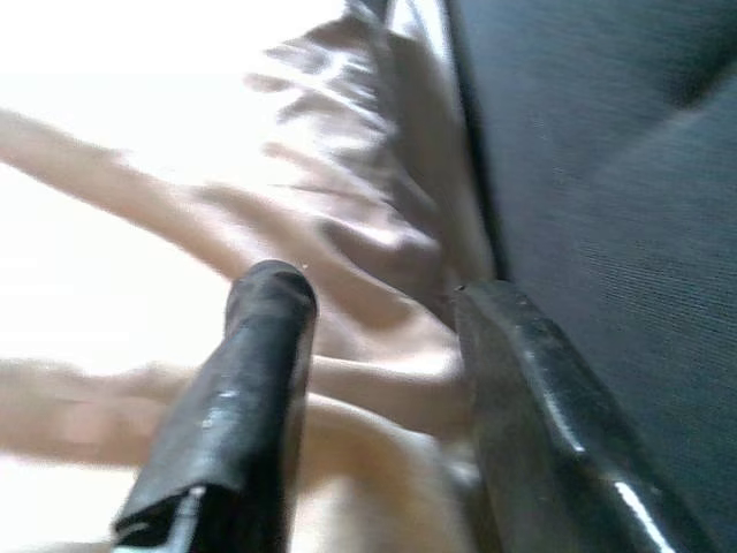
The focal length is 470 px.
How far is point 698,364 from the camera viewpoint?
14.0cm

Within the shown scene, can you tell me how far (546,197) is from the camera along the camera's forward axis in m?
0.24

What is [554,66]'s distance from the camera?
22.9 centimetres

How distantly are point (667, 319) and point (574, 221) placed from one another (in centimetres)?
7.1

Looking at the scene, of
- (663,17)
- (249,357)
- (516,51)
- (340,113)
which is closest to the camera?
(249,357)

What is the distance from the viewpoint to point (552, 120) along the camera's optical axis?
0.23 meters

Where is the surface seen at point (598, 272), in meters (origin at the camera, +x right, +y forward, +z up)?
(0.098, 0.192, 0.001)

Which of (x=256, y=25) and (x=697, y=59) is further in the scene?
(x=256, y=25)

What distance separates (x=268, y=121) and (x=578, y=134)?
0.14 m

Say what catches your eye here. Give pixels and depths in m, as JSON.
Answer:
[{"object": "dark panel", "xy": [599, 137], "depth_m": 0.196}]

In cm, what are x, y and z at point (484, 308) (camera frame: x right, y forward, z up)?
(2.2, 8.4, -0.6)

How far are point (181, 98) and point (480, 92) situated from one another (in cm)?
23.4

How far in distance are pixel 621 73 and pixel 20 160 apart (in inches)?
9.27

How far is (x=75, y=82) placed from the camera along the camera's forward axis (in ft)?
0.65

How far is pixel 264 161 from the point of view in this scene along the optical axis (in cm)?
19.1

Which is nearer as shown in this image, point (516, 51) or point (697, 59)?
point (697, 59)

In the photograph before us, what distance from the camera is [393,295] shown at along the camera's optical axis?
170mm

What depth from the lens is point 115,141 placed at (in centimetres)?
18.5
